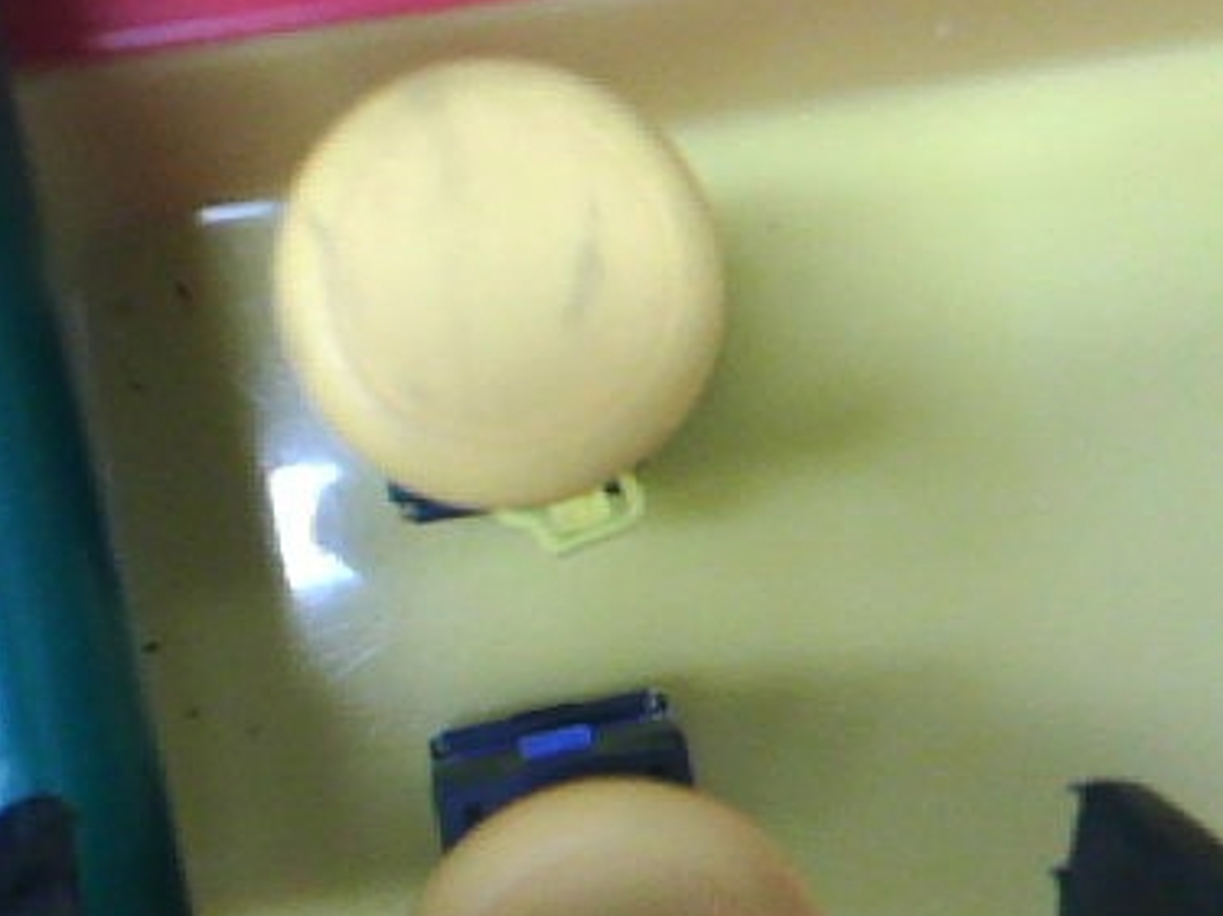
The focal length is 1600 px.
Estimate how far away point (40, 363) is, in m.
0.146
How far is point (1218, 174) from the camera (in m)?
0.220
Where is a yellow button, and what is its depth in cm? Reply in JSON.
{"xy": [500, 262], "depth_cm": 13.5}
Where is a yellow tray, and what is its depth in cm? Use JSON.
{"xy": [1159, 431], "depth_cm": 21.8}
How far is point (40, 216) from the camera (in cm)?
15.1
